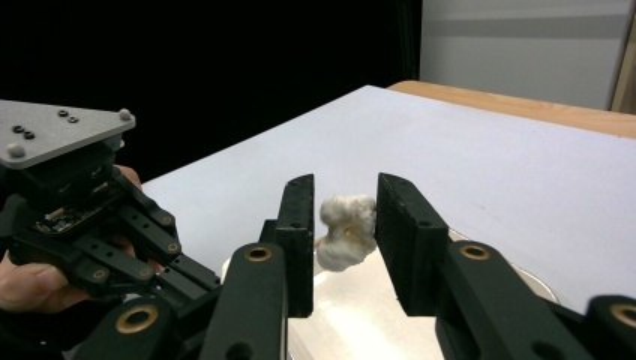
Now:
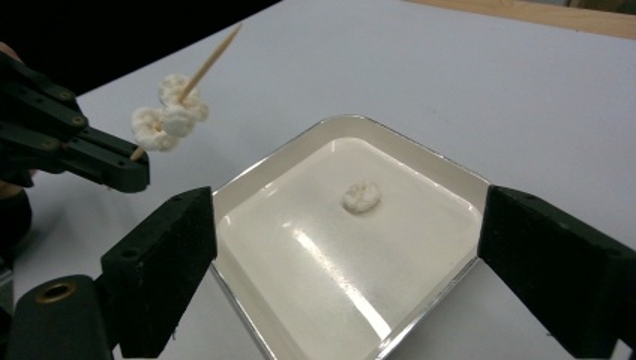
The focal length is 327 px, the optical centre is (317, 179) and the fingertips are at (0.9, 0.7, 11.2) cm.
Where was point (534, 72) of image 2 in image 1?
[581, 174]
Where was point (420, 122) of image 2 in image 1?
[470, 217]
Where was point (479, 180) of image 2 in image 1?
[540, 284]
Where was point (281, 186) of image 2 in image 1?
[329, 276]
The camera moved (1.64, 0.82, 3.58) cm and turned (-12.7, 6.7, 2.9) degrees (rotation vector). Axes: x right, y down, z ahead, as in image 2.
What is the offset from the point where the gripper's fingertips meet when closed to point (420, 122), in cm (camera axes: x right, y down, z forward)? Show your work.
Same point in image 1: (470, 217)
Lens distortion: small
Without the rotation = (470, 217) rotated by (12.7, -6.7, -2.9) degrees = (426, 138)
Parallax in y = 138 - 122 = 16 px
Pixels from centre = 138 - 179 = -41 px
Depth = (focal length * move down - pixels from centre * move ahead) / parallax = (327 * 0.82 - (-41) * 3.58) / 16 = (268.14 - (-146.78)) / 16 = 414.92 / 16 = 25.9 cm
Right of the camera = (x - centre x) * depth / focal length = (420 - 317) * 25.9 / 327 = 8.2 cm
Down from the camera = (y - centre y) * depth / focal length = (122 - 179) * 25.9 / 327 = -4.5 cm
From the fingertips = (right, down, depth) - fingertips = (8.2, -4.5, 25.9) - (0.9, 0.7, 11.2) = (7.3, -5.2, 14.7) cm
Between the fingers? no
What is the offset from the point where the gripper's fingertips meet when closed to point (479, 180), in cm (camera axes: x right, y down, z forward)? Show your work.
Same point in image 1: (540, 284)
Lens distortion: small, but there's too little parallax to triangulate reliably
Depth ~ 18.9 cm
Right of the camera = (x - centre x) * depth / focal length = (479 - 317) * 18.9 / 327 = 9.4 cm
Down from the camera = (y - centre y) * depth / focal length = (180 - 179) * 18.9 / 327 = 0.1 cm
From the fingertips = (right, down, depth) - fingertips = (9.4, 0.1, 18.9) - (0.9, 0.7, 11.2) = (8.5, -0.6, 7.7) cm
Between the fingers? no
